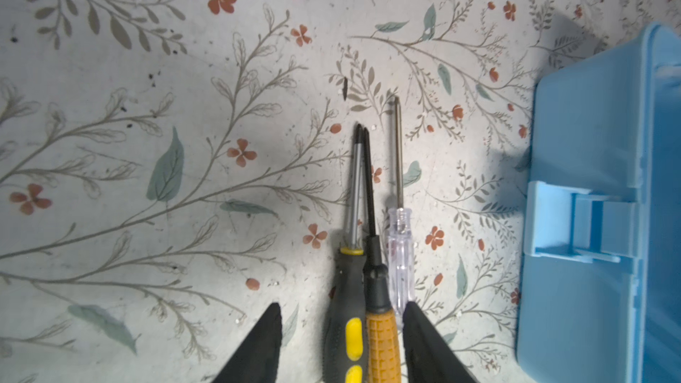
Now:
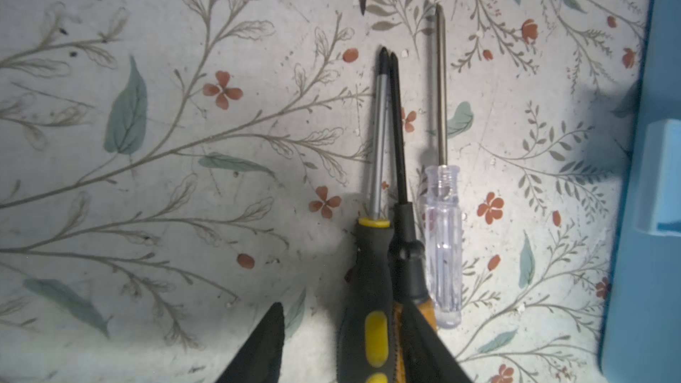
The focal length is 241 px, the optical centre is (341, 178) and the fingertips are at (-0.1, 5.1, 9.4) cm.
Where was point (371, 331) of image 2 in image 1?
[350, 333]
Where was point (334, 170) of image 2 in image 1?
[322, 211]
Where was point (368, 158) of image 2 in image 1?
[347, 202]
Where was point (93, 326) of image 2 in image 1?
[124, 343]
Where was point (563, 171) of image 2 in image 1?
[484, 210]
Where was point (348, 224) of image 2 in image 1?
[331, 252]
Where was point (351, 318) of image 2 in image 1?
[335, 325]
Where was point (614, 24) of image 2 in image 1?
[512, 109]
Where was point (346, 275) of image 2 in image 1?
[330, 292]
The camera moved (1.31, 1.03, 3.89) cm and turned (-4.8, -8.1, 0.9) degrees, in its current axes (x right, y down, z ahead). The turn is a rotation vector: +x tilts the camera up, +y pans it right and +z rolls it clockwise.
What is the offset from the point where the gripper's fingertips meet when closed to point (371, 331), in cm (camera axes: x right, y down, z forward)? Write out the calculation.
Same point in image 1: (350, 333)
Lens distortion: small, but non-square pixels can throw off triangulation
Estimated depth ≈ 9.9 cm
Right of the camera ≈ 1.2 cm
Down from the camera ≈ 5.8 cm
Offset = (right, down, depth) - fingertips = (1.2, 5.8, 9.9) - (-0.1, 5.1, 9.4) = (1.3, 0.7, 0.5) cm
Is that point where the fingertips would close? yes
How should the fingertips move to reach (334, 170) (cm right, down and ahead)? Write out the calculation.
Same point in image 1: (322, 211)
Lens distortion: small
Without the rotation = (322, 211) rotated by (4.8, 8.1, -0.9) degrees = (357, 191)
Shift in x = 357 - 334 = 23 px
Pixels from centre = 357 - 341 = 16 px
Depth = (focal length * move right - pixels from centre * move ahead) / shift = (241 * 1.31 - 16 * 3.89) / 23 = (315.71 - 62.24) / 23 = 253.47 / 23 = 11.0 cm
Right of the camera = (x - centre x) * depth / focal length = (334 - 341) * 11.0 / 241 = -0.3 cm
Down from the camera = (y - centre y) * depth / focal length = (170 - 178) * 11.0 / 241 = -0.4 cm
Offset = (right, down, depth) - fingertips = (-0.3, -0.4, 11.0) - (-0.1, 5.1, 9.4) = (-0.2, -5.5, 1.6) cm
Is that point where the fingertips would close? no
